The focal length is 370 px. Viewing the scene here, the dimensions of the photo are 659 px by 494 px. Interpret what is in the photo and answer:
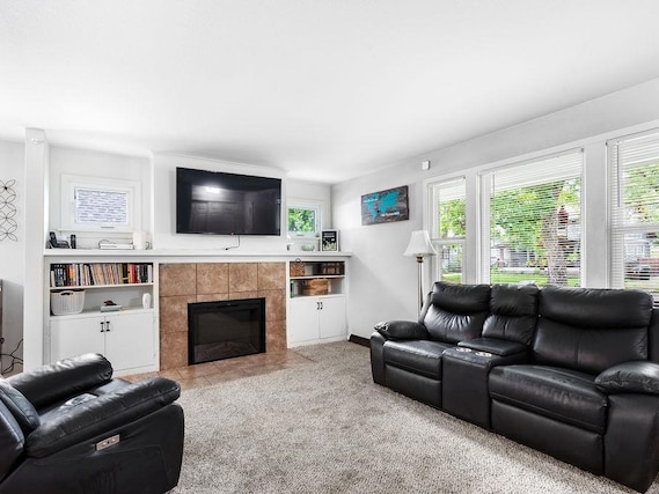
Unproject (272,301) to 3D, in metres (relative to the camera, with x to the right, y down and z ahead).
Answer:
(-0.78, 0.74, 5.05)

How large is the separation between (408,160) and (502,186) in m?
1.32

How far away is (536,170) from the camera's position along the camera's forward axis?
142 inches

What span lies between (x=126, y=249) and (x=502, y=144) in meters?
4.16

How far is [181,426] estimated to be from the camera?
74.6 inches

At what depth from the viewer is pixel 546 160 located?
3.51 m

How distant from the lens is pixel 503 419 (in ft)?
8.51

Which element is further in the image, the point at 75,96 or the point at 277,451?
the point at 75,96

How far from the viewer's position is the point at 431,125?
3.68m

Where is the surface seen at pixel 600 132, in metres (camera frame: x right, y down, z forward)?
(2.19, -0.93, 3.11)

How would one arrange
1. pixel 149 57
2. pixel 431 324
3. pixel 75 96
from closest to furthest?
1. pixel 149 57
2. pixel 75 96
3. pixel 431 324

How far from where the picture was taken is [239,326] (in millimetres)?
4820

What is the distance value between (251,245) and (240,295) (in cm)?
72

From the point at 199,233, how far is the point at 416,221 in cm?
272

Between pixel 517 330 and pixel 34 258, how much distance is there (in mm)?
4487

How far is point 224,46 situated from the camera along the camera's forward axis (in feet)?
7.29

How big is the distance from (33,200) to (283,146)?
2570mm

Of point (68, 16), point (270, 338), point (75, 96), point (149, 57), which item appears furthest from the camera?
point (270, 338)

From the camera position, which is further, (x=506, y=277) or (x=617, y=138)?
(x=506, y=277)

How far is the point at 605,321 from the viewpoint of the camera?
8.83 feet

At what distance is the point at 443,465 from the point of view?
2.24 m

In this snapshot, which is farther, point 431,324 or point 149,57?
point 431,324

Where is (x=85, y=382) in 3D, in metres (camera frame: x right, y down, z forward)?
(-1.51, 0.84, 2.23)
